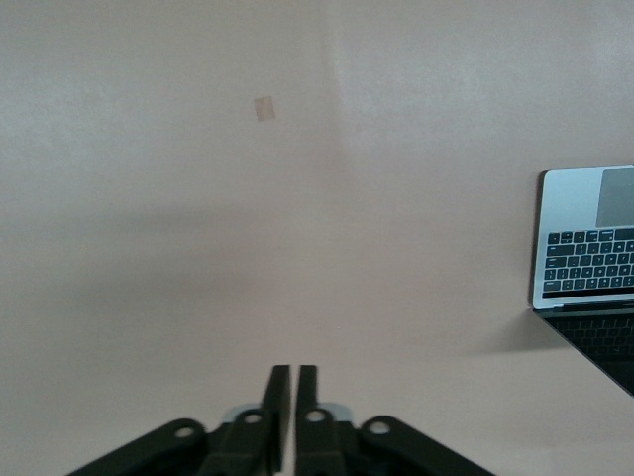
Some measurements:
depth to the point at 113,238: 21.3 inches
the point at 447,379 camera depth: 24.0 inches
the point at 291,234 depth (from camera): 21.5 inches
line length the point at 447,379 to the point at 113,238: 21.6 inches
the point at 16,352 z distance from camera: 22.8 inches
Euclidean distance the point at 239,320 to the point at 486,388: 16.1 inches
depth of the point at 486,388: 24.2 inches
